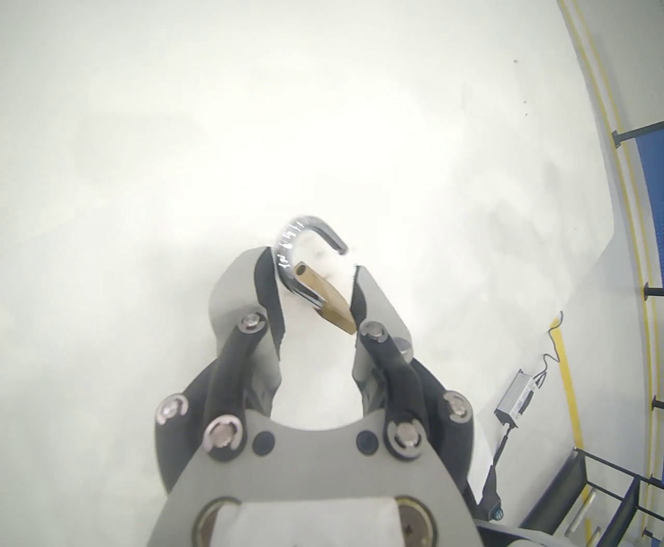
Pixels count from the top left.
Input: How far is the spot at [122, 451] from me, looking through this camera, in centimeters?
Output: It's about 13.7 cm away.
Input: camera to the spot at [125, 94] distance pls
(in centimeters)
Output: 13.3 cm or so.
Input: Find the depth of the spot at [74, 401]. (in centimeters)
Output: 12.8 cm or so.
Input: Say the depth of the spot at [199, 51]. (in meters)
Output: I'd estimate 0.147 m.
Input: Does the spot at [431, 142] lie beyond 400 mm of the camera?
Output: no
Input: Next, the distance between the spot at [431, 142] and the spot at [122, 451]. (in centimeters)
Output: Looks like 32.4 cm.
